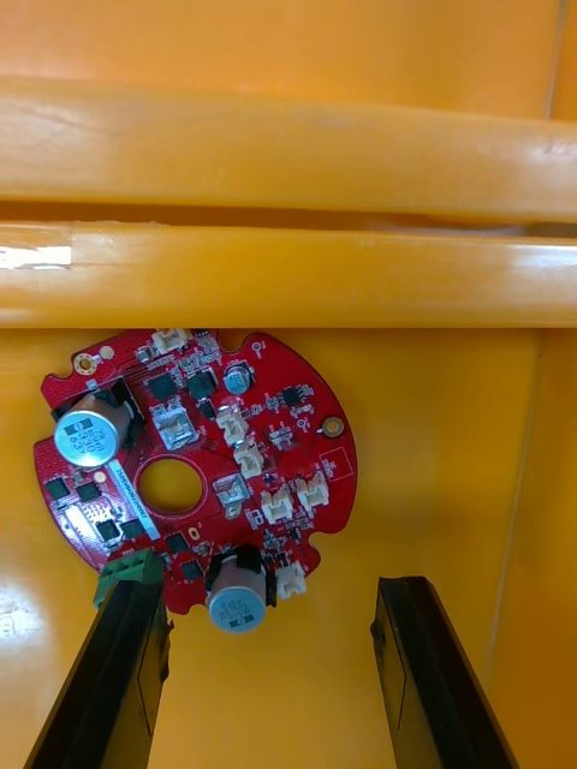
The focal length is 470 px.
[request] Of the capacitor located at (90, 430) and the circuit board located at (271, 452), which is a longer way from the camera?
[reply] The circuit board.
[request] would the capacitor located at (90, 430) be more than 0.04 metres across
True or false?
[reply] False.
